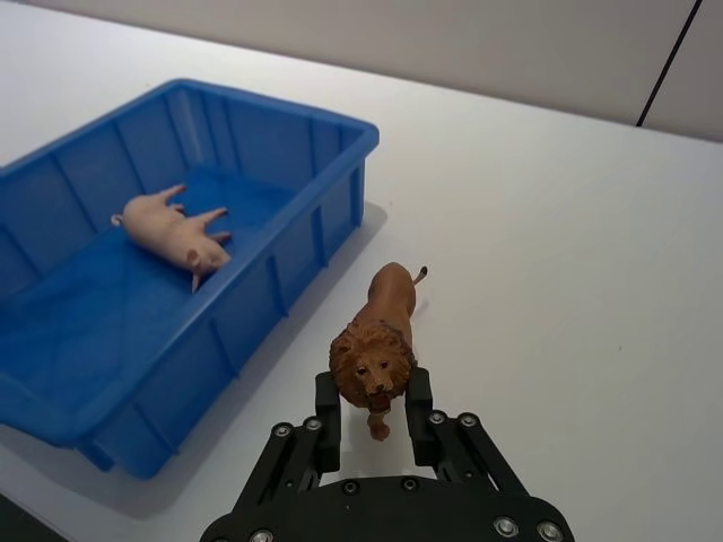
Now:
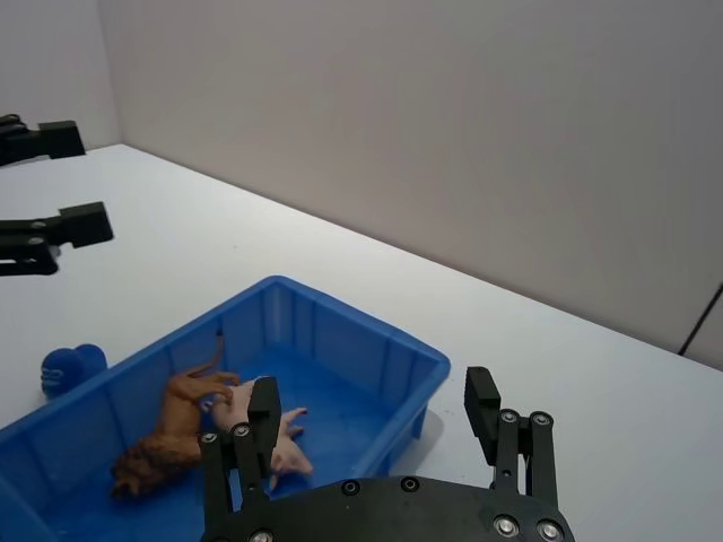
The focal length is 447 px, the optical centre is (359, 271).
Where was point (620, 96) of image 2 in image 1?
out of view
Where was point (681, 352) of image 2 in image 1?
[639, 123]
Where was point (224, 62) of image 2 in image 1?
out of view
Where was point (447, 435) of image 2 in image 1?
[391, 221]
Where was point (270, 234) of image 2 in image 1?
[189, 71]
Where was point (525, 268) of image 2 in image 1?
[472, 60]
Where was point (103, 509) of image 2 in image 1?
[20, 329]
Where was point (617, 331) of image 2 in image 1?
[573, 114]
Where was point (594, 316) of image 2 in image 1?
[549, 102]
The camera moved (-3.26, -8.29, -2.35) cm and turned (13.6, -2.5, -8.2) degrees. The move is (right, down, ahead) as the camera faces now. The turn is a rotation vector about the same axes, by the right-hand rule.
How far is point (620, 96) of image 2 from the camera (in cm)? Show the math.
In image 1: out of view, so can't triangulate
Depth by eye: about 39.9 cm
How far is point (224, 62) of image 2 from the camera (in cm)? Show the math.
In image 1: out of view, so can't triangulate
Depth by eye: about 64.3 cm
